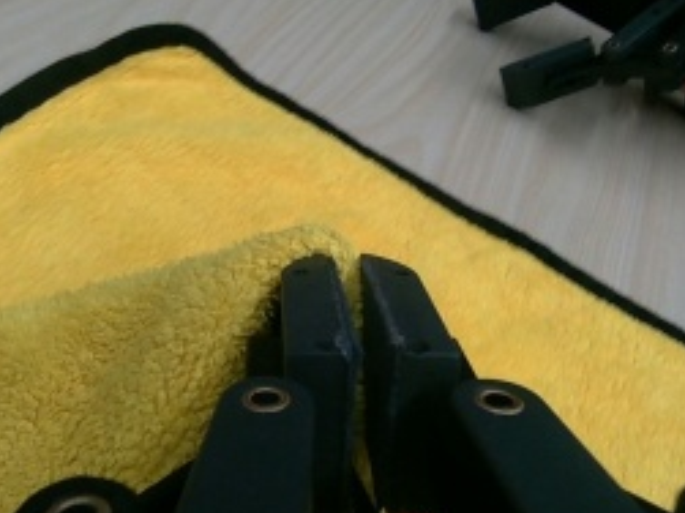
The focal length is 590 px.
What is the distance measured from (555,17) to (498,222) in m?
0.221

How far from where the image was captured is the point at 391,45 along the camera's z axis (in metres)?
0.308

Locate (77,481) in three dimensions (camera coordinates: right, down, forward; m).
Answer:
(-0.027, 0.023, 0.058)

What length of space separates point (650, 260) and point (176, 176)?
0.200m

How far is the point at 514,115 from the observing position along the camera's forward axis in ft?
0.989

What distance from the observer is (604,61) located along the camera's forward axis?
0.904 ft

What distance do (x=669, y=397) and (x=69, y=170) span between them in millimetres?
216

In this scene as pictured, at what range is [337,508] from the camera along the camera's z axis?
8.1 cm

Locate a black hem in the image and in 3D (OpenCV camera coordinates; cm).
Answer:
[17,99], at (-11.3, -5.4, 19.6)

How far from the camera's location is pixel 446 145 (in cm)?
26.7

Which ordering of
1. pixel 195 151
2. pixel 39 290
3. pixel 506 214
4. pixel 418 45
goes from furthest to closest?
pixel 418 45
pixel 506 214
pixel 195 151
pixel 39 290

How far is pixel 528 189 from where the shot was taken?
0.871ft

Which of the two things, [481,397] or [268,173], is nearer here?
[481,397]

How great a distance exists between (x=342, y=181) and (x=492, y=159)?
0.082 m

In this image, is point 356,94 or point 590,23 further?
point 590,23

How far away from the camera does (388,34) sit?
0.314 metres

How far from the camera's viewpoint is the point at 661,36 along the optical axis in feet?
0.890

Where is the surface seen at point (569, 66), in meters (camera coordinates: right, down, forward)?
(0.103, -0.087, 0.281)
